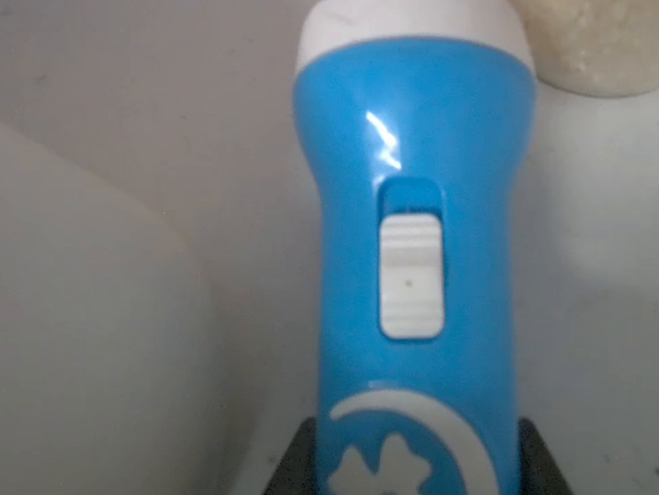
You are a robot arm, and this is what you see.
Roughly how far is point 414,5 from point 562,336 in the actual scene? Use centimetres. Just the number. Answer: 7.2
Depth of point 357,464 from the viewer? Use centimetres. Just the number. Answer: 7.5
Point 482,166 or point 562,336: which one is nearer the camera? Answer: point 482,166
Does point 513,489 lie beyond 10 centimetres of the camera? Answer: No
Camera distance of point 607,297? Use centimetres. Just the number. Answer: 9.8
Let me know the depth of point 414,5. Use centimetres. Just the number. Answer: 7.2
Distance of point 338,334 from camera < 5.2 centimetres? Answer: No
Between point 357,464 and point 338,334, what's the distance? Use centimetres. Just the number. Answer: 1.8
